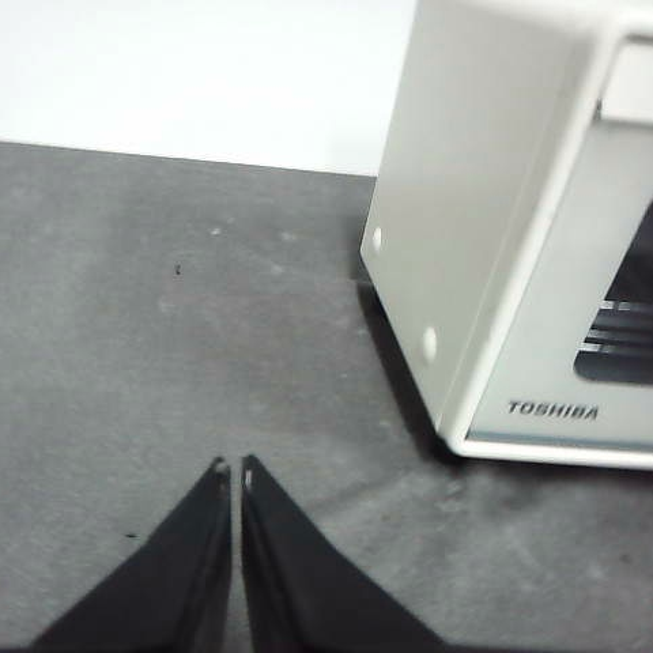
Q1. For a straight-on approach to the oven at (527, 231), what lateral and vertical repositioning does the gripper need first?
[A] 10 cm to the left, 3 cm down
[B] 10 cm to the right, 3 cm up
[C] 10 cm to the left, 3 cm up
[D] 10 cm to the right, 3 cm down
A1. [B]

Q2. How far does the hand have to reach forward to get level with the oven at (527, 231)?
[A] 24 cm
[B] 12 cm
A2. [B]

